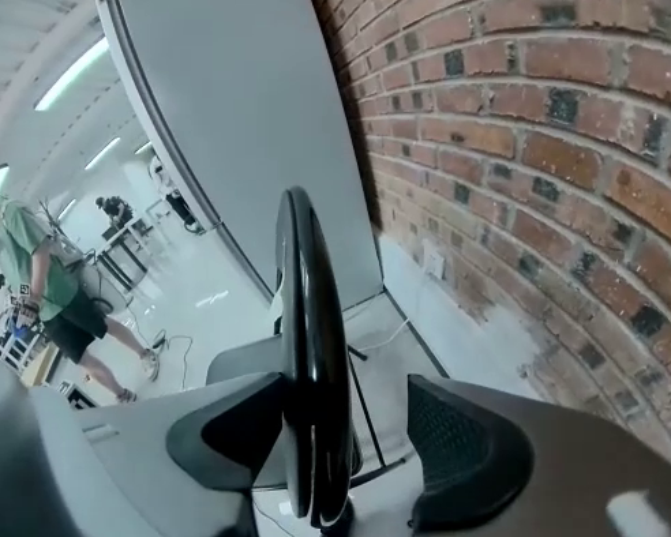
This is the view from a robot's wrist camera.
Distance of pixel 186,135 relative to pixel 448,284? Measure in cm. 84.4 cm
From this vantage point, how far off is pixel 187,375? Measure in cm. 103.8 cm
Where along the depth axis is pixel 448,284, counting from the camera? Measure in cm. 53.7 cm
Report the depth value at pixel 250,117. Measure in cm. 48.2 cm
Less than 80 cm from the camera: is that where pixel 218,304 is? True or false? false
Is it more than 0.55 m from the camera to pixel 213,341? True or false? true
